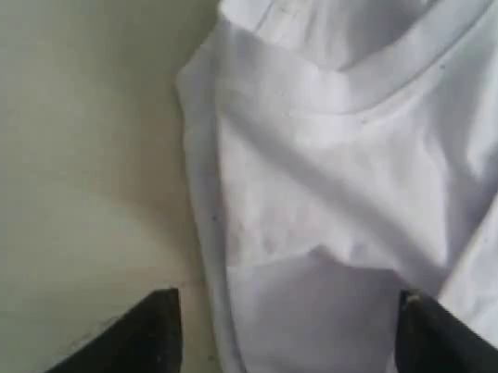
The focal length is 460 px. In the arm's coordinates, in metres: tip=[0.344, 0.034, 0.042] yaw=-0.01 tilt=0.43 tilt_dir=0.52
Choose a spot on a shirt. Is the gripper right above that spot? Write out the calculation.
Shirt: pixel (363, 167)
Spot straight below the gripper: (247, 275)
Error right in the picture ≈ 0.042 m
Error up in the picture ≈ 0.037 m
Picture right, in the arm's axes = (cos(yaw), sin(yaw)) = (cos(-0.01), sin(-0.01)) = (1.000, -0.010)
Picture up, in the arm's axes = (-sin(yaw), cos(yaw)) = (0.010, 1.000)
Move = error right × picture right + error up × picture up = 0.042 × (1.000, -0.010) + 0.037 × (0.010, 1.000) = (0.042, 0.037) m
Goal = tip + move = (0.344, 0.034) + (0.042, 0.037) = (0.386, 0.071) m
Distance to move = √(0.042² + 0.037²) = 0.056 m
Lined up (within 0.02 m)? 0.056 ≥ 0.02, so no
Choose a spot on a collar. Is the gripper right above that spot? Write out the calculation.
Collar: pixel (401, 65)
Spot straight below the gripper: (247, 275)
Error right in the picture ≈ 0.059 m
Error up in the picture ≈ 0.075 m
Picture right, in the arm's axes = (cos(yaw), sin(yaw)) = (cos(-0.01), sin(-0.01)) = (1.000, -0.010)
Picture up, in the arm's axes = (-sin(yaw), cos(yaw)) = (0.010, 1.000)
Move = error right × picture right + error up × picture up = 0.059 × (1.000, -0.010) + 0.075 × (0.010, 1.000) = (0.060, 0.074) m
Goal = tip + move = (0.344, 0.034) + (0.060, 0.074) = (0.404, 0.108) m
Distance to move = √(0.060² + 0.074²) = 0.095 m
Lined up (within 0.02 m)? 0.095 ≥ 0.02, so no
